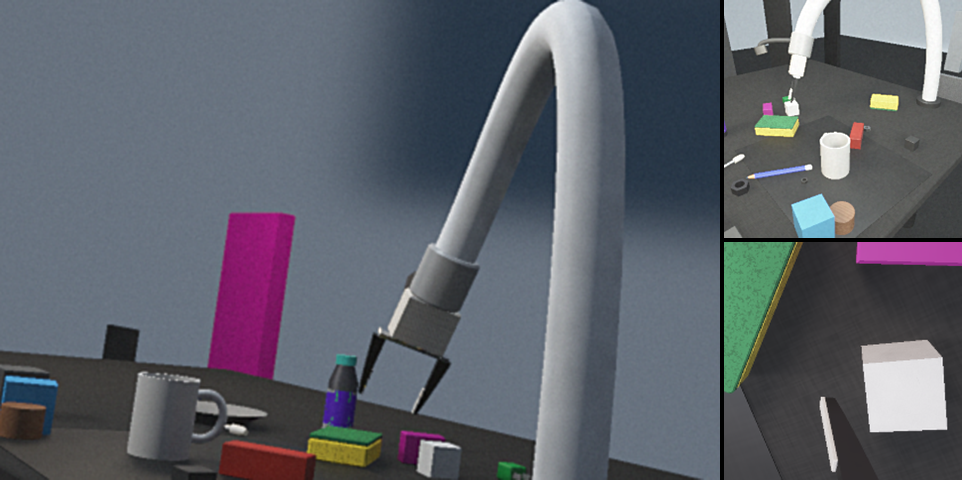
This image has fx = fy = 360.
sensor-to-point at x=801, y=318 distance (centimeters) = 21.7
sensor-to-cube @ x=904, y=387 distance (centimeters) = 18.7
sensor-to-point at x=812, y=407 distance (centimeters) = 23.3
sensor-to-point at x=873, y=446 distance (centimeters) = 23.9
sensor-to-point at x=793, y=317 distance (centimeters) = 21.6
